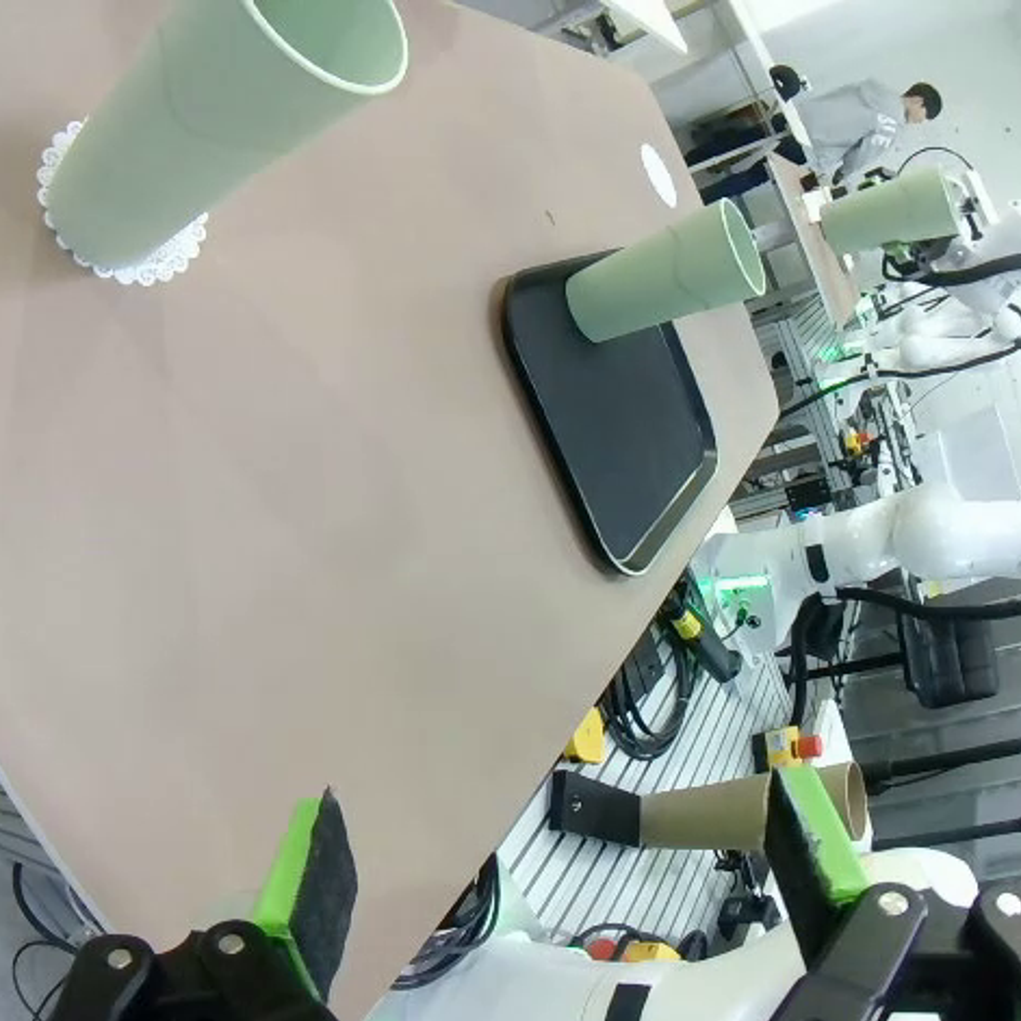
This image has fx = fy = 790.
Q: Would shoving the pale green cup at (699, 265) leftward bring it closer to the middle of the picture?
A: Yes
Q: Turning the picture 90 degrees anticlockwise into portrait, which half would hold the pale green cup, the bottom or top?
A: Top
